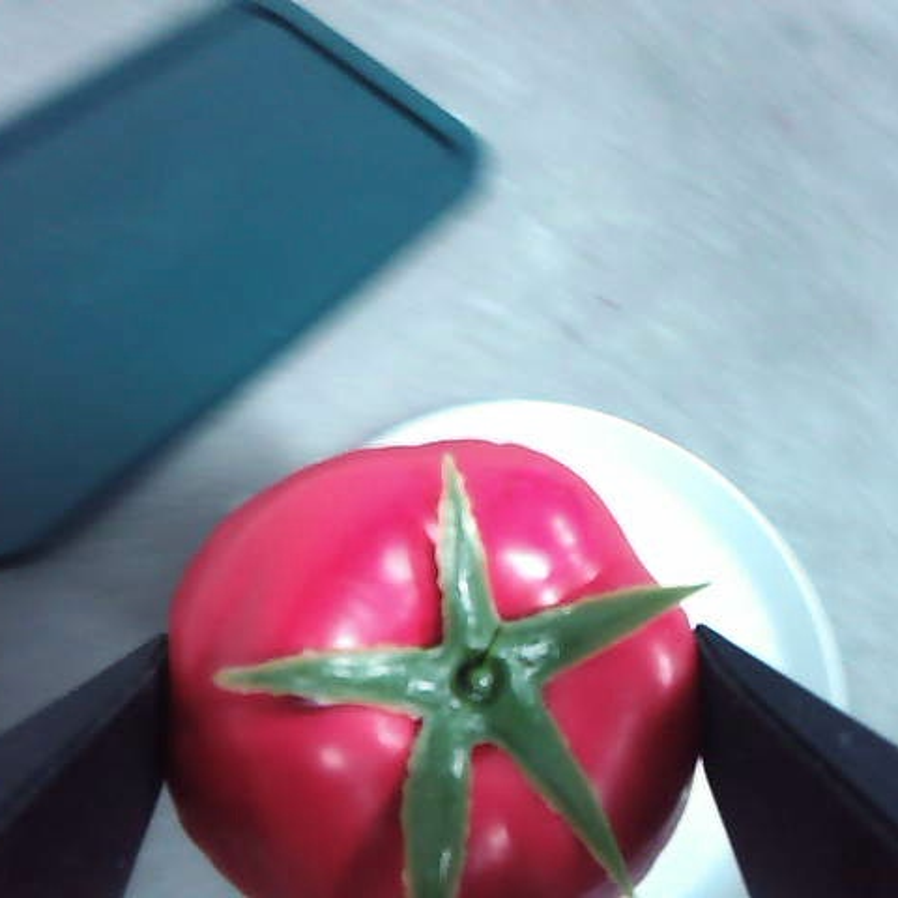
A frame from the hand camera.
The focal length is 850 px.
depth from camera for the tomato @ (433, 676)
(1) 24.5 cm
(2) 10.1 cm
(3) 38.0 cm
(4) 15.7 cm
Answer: (2)
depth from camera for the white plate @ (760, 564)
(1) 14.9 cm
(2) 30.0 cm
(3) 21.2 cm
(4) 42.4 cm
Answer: (2)
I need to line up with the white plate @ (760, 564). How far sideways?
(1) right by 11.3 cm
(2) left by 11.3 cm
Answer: (1)
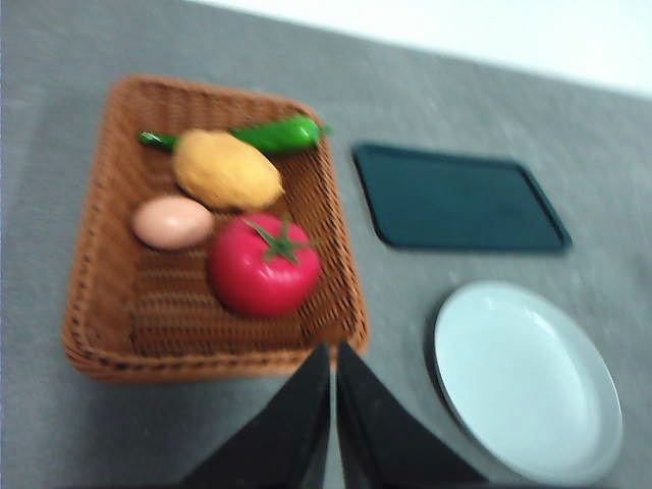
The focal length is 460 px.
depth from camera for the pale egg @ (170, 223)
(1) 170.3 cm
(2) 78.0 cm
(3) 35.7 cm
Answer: (3)
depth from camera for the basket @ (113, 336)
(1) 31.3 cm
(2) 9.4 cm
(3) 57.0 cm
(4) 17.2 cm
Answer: (1)
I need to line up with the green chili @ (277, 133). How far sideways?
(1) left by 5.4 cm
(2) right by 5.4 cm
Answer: (1)
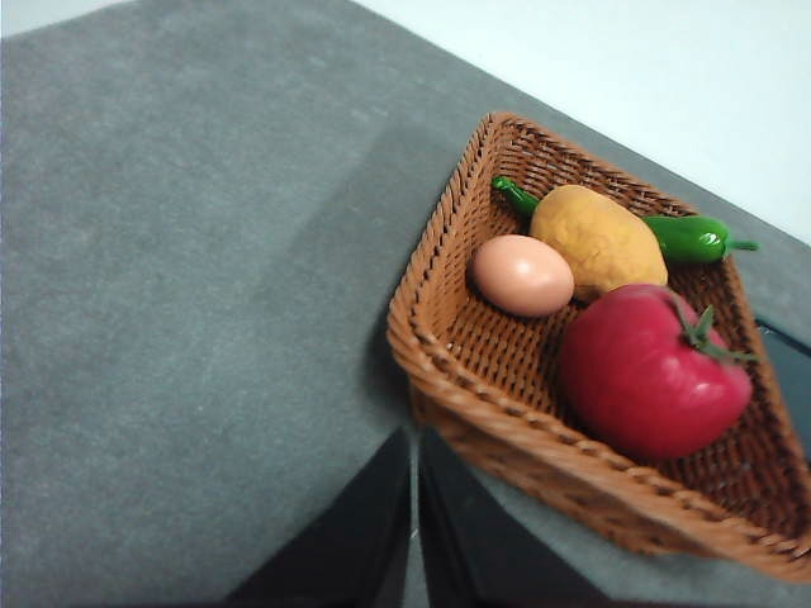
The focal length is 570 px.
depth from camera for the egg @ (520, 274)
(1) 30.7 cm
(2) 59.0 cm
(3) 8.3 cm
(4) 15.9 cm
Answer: (1)
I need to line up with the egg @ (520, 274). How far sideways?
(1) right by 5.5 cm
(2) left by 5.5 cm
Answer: (1)
